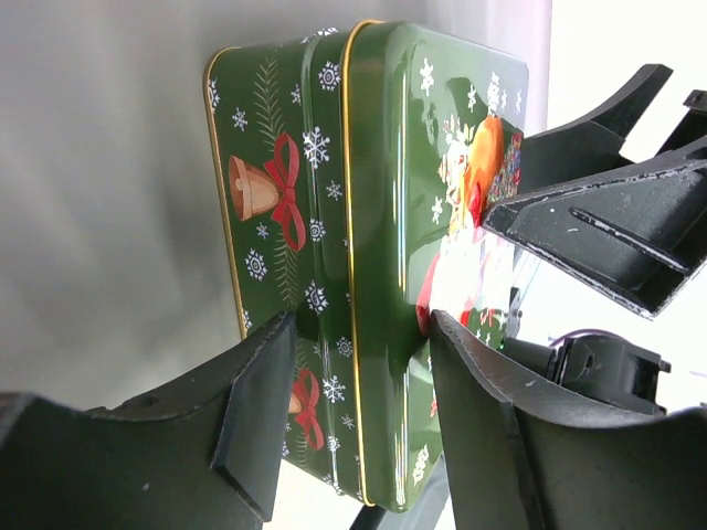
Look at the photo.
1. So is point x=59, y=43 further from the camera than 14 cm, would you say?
No.
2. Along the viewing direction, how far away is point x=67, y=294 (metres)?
0.115 m.
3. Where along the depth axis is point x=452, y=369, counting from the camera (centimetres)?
11.1 cm.
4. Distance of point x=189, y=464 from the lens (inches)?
2.4 in.
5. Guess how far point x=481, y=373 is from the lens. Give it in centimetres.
9.1 cm.
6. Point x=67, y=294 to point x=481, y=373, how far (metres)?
0.108 m.
